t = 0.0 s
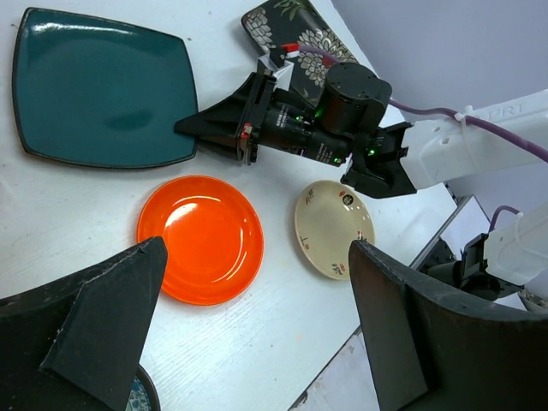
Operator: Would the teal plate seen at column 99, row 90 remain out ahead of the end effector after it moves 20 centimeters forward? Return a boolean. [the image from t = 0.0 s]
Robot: True
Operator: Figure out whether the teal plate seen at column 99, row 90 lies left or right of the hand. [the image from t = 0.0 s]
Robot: Left
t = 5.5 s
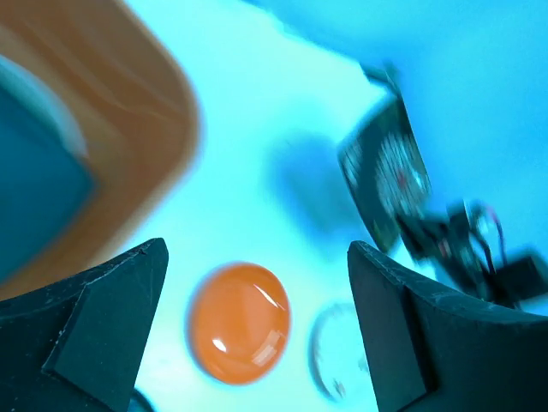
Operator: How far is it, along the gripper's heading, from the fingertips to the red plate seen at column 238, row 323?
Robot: 8.2 centimeters
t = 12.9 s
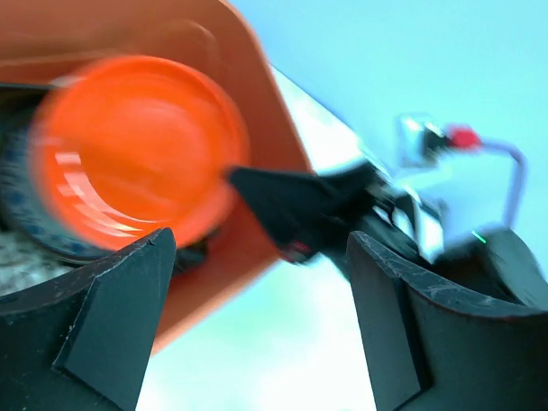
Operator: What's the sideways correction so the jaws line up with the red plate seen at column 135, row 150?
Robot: Left by 10.3 centimeters
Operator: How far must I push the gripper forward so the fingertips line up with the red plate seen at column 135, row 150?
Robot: 12.2 centimeters
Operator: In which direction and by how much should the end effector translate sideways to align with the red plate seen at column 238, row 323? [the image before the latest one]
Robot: Left by 3.3 centimeters
